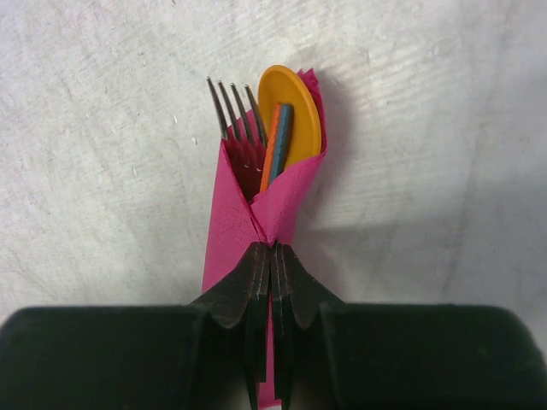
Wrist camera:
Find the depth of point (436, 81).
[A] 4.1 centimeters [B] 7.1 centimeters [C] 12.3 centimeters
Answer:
C
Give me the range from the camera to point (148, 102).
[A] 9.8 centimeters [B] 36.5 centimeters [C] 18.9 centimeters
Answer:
C
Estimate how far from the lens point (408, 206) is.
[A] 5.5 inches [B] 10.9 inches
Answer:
A
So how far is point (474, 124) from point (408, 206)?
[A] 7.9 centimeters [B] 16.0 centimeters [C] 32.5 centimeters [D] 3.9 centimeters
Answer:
D
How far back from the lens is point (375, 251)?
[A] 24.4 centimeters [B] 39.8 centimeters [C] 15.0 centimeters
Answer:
C
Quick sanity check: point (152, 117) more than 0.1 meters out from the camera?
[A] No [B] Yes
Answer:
B
